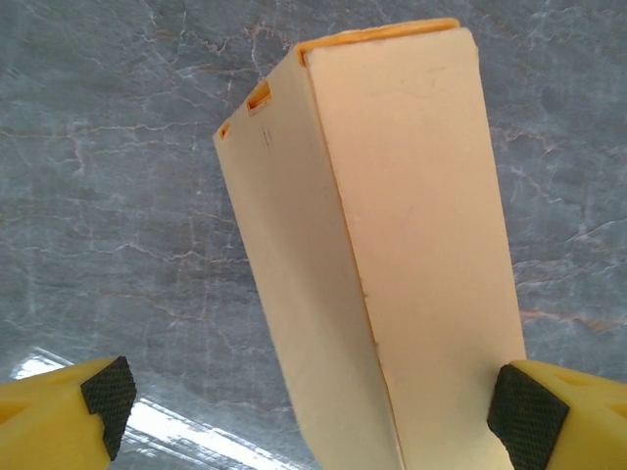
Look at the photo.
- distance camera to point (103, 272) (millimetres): 171
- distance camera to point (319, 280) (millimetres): 102
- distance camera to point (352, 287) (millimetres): 85
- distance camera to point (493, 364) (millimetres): 93
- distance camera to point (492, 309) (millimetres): 91
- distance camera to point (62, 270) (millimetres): 168
